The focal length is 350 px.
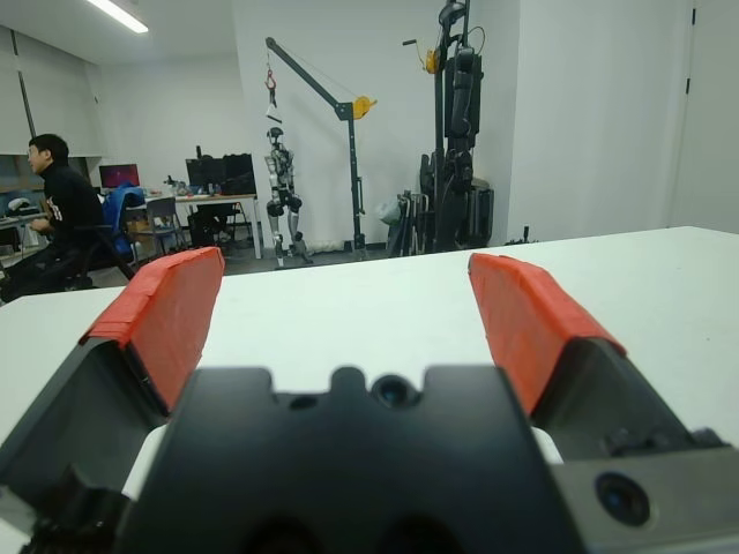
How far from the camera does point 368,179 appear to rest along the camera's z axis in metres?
2.440

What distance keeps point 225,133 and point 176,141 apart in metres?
0.510

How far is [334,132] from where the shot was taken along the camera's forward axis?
2339mm

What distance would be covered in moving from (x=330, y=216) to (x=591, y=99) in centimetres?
162.7

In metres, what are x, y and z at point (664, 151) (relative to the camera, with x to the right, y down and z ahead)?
(1.608, -0.702, 1.725)

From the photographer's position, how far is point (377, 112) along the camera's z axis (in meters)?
2.301

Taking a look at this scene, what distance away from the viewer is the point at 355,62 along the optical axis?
7.249 feet

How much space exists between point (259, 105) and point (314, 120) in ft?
1.248

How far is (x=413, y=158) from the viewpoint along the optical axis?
238.0 cm

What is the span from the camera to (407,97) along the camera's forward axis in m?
2.260

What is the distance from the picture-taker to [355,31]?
84.84 inches

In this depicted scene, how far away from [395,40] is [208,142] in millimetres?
2046

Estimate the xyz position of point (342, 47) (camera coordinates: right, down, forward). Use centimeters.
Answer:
(-3.2, -152.7, 218.6)

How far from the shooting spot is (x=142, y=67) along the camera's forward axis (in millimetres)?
3222

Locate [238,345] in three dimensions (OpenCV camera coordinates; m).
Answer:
(-0.109, 0.056, 0.348)

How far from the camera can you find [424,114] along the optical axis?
2288mm
